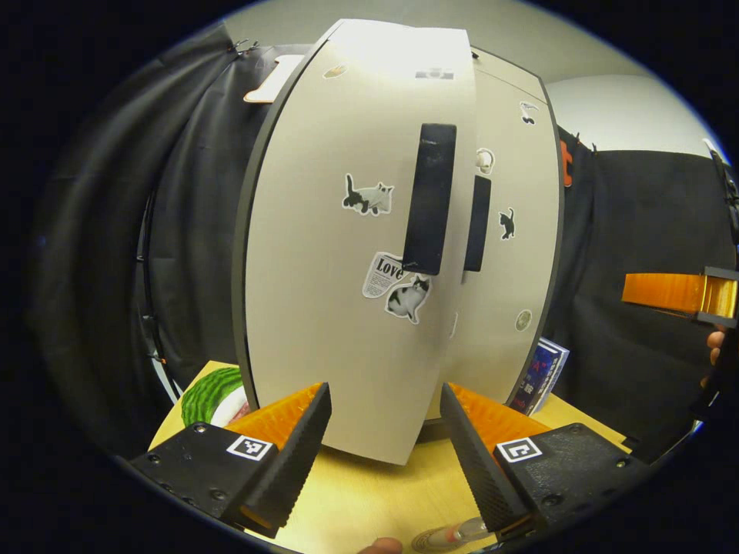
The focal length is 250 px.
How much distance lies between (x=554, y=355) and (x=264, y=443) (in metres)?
0.538

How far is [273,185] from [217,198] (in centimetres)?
48.3

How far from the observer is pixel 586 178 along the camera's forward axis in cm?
64.1

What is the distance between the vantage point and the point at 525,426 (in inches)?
2.92

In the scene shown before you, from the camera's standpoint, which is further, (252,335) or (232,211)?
(232,211)

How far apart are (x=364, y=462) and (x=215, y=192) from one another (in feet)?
2.707

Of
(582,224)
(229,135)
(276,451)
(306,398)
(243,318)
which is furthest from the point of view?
(582,224)

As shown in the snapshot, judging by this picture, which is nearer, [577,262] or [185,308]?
[185,308]

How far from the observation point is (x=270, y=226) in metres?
0.260

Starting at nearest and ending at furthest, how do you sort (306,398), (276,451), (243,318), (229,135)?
(276,451) → (306,398) → (243,318) → (229,135)

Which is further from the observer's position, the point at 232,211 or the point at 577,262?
the point at 577,262

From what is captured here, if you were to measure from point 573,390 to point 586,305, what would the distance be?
392mm

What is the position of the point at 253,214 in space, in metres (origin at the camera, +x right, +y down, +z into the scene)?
(-0.139, -0.084, 0.262)

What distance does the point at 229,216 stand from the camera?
60.1cm

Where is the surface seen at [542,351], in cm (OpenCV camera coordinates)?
(36.7, 18.1, 41.0)

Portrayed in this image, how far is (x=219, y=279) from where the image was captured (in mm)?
627

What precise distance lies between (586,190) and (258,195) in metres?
1.134

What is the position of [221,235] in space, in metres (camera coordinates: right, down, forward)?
(-0.427, -0.137, 0.606)

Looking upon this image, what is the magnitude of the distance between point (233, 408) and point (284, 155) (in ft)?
1.655

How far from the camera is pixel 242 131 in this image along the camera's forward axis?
0.543 meters

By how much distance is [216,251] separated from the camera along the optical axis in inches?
24.05

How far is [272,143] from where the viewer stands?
0.248m

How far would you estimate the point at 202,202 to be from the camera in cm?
56.3
